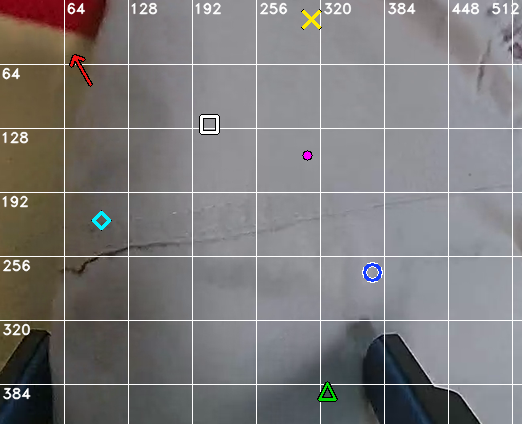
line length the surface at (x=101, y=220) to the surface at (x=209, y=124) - 35 mm
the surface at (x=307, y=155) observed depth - 129 mm
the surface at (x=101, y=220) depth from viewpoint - 106 mm
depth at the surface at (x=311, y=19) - 151 mm
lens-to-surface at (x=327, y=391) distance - 108 mm
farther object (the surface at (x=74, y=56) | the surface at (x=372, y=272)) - the surface at (x=74, y=56)
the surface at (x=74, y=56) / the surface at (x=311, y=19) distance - 86 mm
